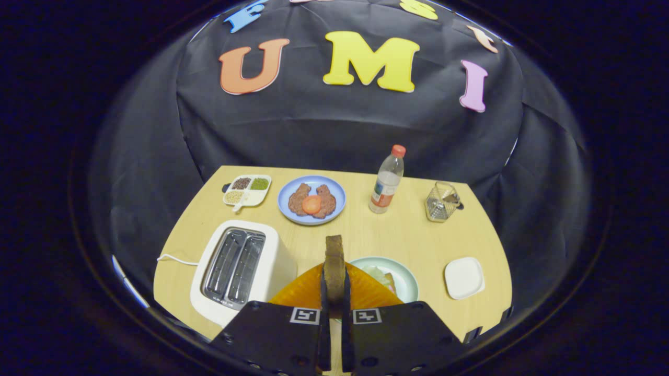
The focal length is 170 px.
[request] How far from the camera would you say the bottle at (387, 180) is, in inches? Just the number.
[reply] 16.3
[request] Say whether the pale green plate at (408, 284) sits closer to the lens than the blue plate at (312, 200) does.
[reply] yes
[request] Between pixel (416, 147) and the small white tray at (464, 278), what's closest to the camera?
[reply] small white tray at (464, 278)
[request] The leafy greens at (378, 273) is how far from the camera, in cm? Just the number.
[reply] 32.7
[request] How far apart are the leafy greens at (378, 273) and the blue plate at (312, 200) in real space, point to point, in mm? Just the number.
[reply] 294
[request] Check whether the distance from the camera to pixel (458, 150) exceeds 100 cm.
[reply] no
